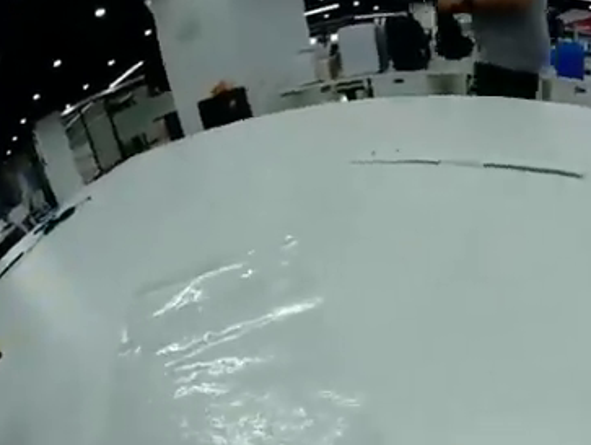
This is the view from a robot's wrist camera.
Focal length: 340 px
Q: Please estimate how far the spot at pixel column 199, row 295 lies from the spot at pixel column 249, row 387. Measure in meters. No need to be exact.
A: The spot at pixel column 199, row 295 and the spot at pixel column 249, row 387 sit about 0.12 m from each other.
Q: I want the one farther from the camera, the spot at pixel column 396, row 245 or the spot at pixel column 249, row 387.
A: In terms of distance to the camera, between the spot at pixel column 396, row 245 and the spot at pixel column 249, row 387 the larger belongs to the spot at pixel column 396, row 245.
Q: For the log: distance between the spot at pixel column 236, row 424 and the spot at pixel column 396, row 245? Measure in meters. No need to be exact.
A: The real-world distance between the spot at pixel column 236, row 424 and the spot at pixel column 396, row 245 is approximately 0.18 m.
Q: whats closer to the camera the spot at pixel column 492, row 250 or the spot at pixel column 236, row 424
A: Depth-wise, of the spot at pixel column 492, row 250 and the spot at pixel column 236, row 424, the nearer is the spot at pixel column 236, row 424.
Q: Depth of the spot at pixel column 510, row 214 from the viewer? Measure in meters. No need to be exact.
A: Looking through the camera, the spot at pixel column 510, row 214 is about 0.26 m away.
